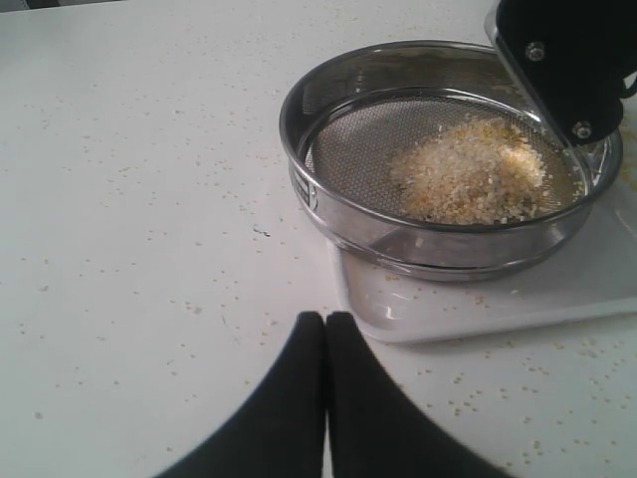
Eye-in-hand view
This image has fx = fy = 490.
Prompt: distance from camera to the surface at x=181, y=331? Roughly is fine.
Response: Close to 28 centimetres.

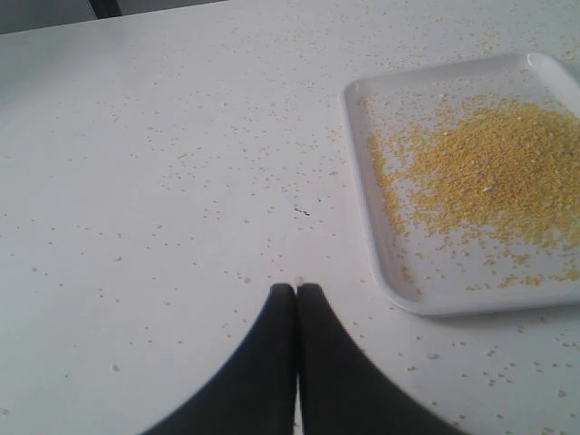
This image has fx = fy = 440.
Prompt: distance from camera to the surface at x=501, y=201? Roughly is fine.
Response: Close to 30 centimetres.

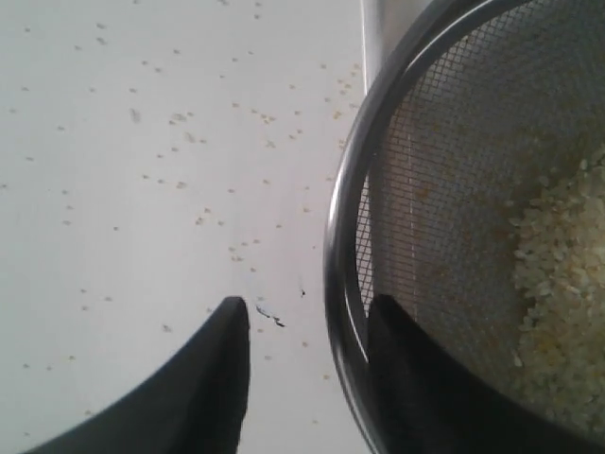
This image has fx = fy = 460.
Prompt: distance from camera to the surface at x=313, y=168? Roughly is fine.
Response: Close to 18 centimetres.

